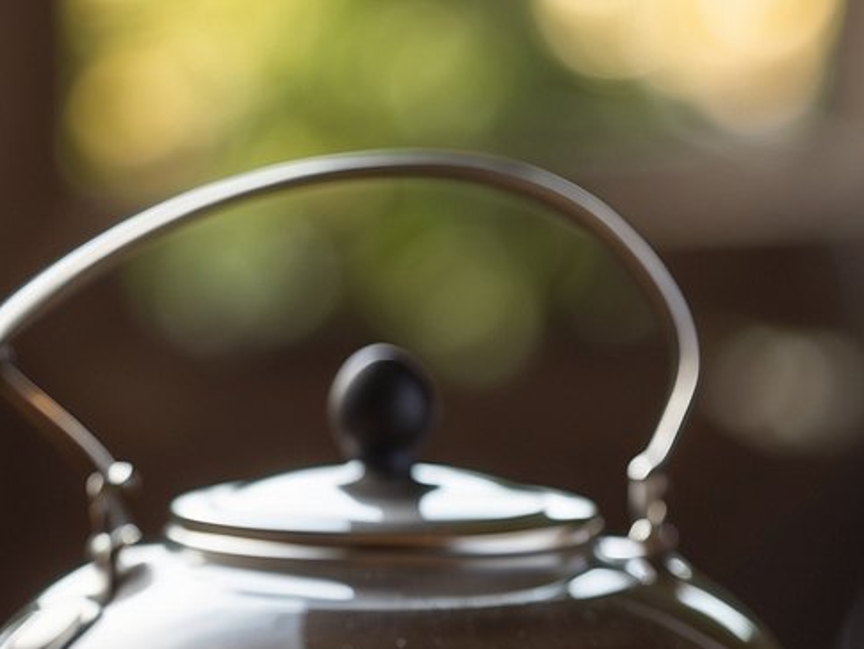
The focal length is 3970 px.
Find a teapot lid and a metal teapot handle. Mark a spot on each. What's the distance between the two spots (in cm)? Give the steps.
Teapot lid: pixel (382, 489), depth ≈ 73.3 cm
Metal teapot handle: pixel (303, 175), depth ≈ 74.9 cm
Difference across the image ≈ 6.2 cm
Depth difference = 74.9 - 73.3 = 1.6 cm
Total distance = sqrt(difference across the image^2 + depth difference^2) = sqrt(6.2^2 + 1.6^2) = 6.4 cm
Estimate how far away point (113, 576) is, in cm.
74.2
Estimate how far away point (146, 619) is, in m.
0.726
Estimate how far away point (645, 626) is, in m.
0.736
